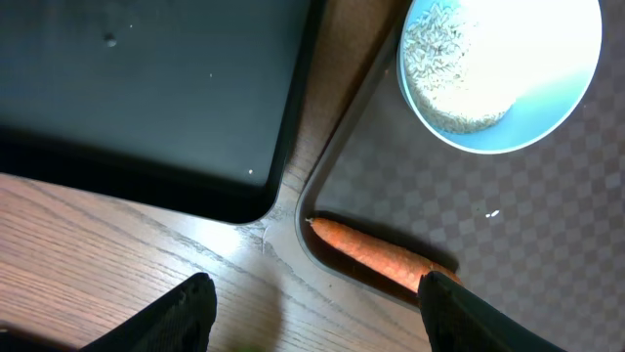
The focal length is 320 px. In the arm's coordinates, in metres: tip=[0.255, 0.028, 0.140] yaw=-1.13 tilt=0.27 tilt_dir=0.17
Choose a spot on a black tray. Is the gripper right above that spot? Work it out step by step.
Black tray: pixel (152, 87)
Going straight down, the gripper lands at: (299, 181)
Offset right in the image ~ -0.102 m
Offset up in the image ~ 0.068 m
Image right, in the arm's axes = (cos(yaw), sin(yaw)) = (cos(-1.13), sin(-1.13)) = (0.427, -0.904)
Image up, in the arm's axes = (-sin(yaw), cos(yaw)) = (0.904, 0.427)
Move = offset right * image right + offset up * image up = -0.102 * (0.427, -0.904) + 0.068 * (0.904, 0.427) = (0.018, 0.121) m
Target = tip + move = (0.255, 0.028) + (0.018, 0.121) = (0.273, 0.149) m
Length of the move = sqrt(0.018**2 + 0.121**2) = 0.122 m
Lined up (within 0.02 m)? 0.122 >= 0.02, so no
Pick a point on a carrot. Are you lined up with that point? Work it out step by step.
Carrot: pixel (402, 265)
Going straight down, the gripper lands at: (299, 181)
Offset right in the image ~ 0.076 m
Offset up in the image ~ -0.058 m
Image right, in the arm's axes = (cos(yaw), sin(yaw)) = (cos(-1.13), sin(-1.13)) = (0.427, -0.904)
Image up, in the arm's axes = (-sin(yaw), cos(yaw)) = (0.904, 0.427)
Move = offset right * image right + offset up * image up = 0.076 * (0.427, -0.904) + (-0.058) * (0.904, 0.427) = (-0.020, -0.093) m
Target = tip + move = (0.255, 0.028) + (-0.020, -0.093) = (0.235, -0.065) m
Length of the move = sqrt((-0.020)**2 + (-0.093)**2) = 0.095 m
Lined up (within 0.02 m)? 0.095 >= 0.02, so no
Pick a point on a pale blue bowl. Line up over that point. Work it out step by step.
Pale blue bowl: pixel (561, 38)
Going straight down, the gripper lands at: (299, 181)
Offset right in the image ~ 0.164 m
Offset up in the image ~ 0.099 m
Image right, in the arm's axes = (cos(yaw), sin(yaw)) = (cos(-1.13), sin(-1.13)) = (0.427, -0.904)
Image up, in the arm's axes = (-sin(yaw), cos(yaw)) = (0.904, 0.427)
Move = offset right * image right + offset up * image up = 0.164 * (0.427, -0.904) + 0.099 * (0.904, 0.427) = (0.160, -0.106) m
Target = tip + move = (0.255, 0.028) + (0.160, -0.106) = (0.415, -0.078) m
Length of the move = sqrt(0.160**2 + (-0.106)**2) = 0.192 m
Lined up before moving (within 0.02 m)? 0.192 >= 0.02, so no
